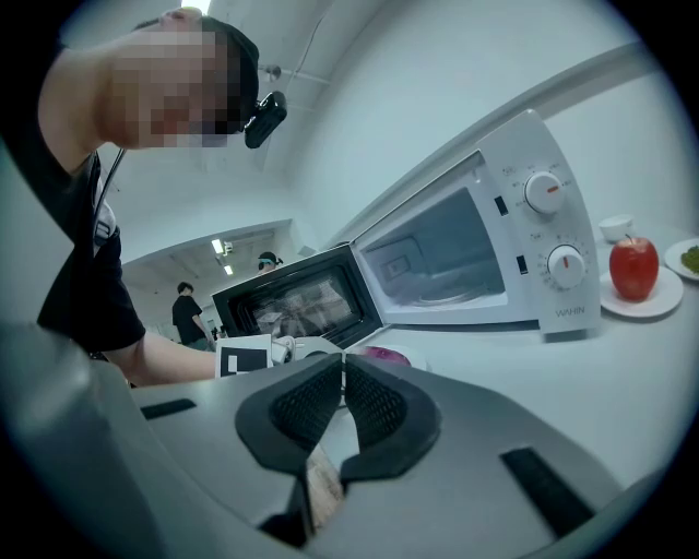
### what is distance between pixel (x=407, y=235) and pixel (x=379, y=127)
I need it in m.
1.300

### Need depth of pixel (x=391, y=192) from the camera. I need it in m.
1.400

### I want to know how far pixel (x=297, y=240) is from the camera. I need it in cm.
265.7

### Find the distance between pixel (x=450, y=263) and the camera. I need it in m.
0.488

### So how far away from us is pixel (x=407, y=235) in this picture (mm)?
527

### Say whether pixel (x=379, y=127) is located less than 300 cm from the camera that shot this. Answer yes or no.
Yes.

